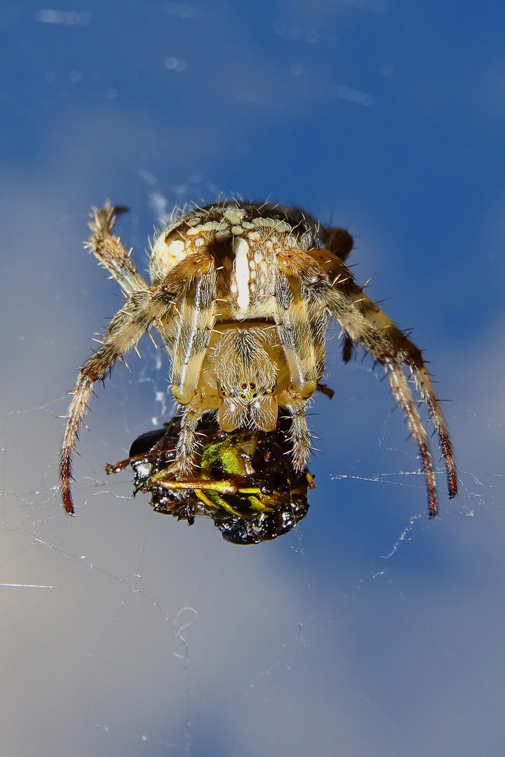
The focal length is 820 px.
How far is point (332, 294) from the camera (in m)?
0.04
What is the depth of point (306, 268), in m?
0.04
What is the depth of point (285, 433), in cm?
3.9
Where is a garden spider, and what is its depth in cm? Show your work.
Pixel: (248, 327)
Endpoints: (88, 245), (427, 376)
Size in the image = √((427 − 88)² + (376 − 245)²) = 363 px
Physical size ≈ 1.7 cm
Depth = focal length × physical size ÷ size in the image = 820 × 1.7 ÷ 363 = 3.8 cm
